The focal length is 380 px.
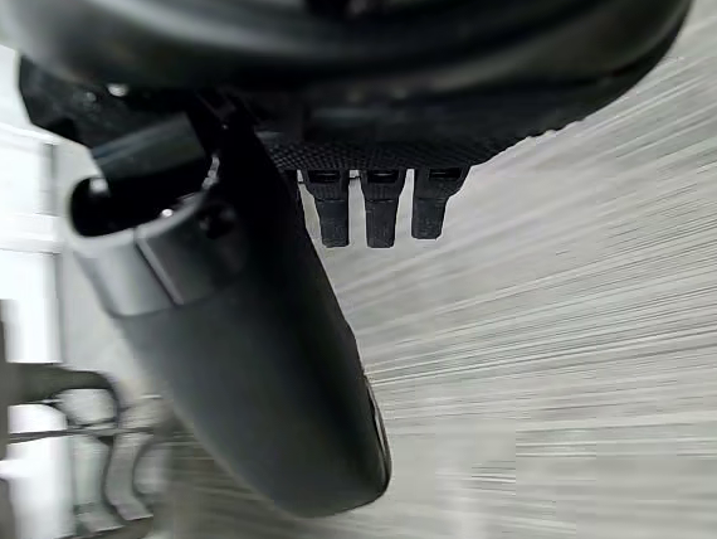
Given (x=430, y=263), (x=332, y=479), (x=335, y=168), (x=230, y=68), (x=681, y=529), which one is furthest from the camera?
(x=430, y=263)

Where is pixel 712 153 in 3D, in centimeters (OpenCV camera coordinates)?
(42.5, -14.0, 45.1)

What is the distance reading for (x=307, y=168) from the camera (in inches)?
3.58

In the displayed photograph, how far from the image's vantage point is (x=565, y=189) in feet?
1.85

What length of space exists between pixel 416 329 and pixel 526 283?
0.23m

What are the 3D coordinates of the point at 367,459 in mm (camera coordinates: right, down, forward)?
(2, 37, 73)

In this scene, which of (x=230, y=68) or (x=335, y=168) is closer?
(x=230, y=68)

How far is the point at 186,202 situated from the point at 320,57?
0.075 ft

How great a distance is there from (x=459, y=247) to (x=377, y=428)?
0.62 m

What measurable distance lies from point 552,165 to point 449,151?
58.4 cm

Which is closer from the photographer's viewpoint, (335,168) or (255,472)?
(255,472)

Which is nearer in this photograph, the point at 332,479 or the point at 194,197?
the point at 194,197

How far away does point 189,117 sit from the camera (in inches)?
2.02

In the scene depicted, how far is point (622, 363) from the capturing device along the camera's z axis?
1.652 feet

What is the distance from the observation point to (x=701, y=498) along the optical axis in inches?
17.33

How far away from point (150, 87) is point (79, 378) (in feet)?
3.11

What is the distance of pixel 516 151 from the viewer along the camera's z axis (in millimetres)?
618

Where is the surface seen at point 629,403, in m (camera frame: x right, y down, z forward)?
(0.362, 0.179, 0.496)

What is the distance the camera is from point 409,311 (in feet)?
2.45

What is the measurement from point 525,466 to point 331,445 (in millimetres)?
647

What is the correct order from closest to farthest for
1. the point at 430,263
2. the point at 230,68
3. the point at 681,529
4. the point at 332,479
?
1. the point at 230,68
2. the point at 332,479
3. the point at 681,529
4. the point at 430,263

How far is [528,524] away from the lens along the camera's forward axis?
57.5 centimetres

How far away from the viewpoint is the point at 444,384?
0.69m
